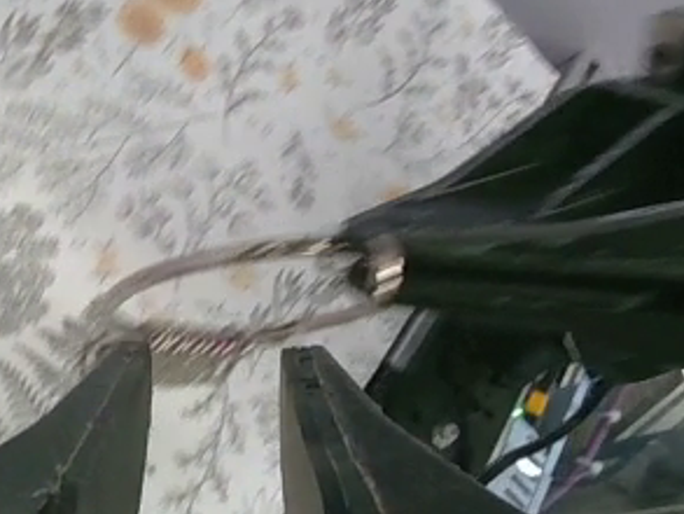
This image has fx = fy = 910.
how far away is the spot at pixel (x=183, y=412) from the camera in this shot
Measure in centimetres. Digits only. 44.5
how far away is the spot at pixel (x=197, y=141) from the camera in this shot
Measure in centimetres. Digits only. 51.0
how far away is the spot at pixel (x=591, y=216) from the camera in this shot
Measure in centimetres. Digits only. 19.2
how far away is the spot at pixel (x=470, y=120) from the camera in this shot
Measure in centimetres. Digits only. 66.3
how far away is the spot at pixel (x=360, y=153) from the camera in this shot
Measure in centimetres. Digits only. 58.4
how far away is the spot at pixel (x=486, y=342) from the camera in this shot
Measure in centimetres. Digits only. 55.6
